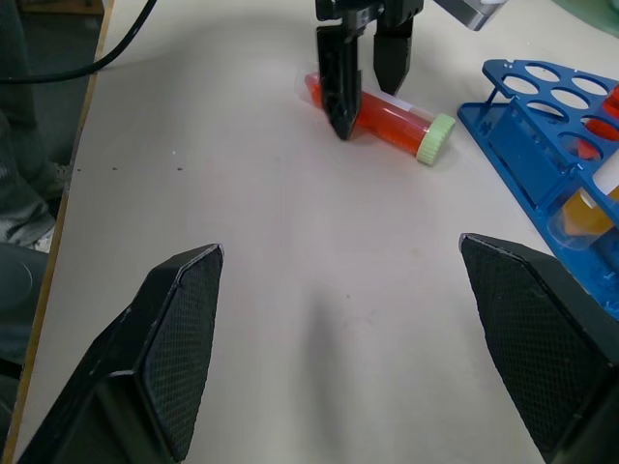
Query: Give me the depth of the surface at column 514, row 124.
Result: 0.255 m
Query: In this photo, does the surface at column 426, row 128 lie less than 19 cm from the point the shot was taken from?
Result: no
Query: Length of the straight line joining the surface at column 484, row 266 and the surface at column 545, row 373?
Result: 0.028 m
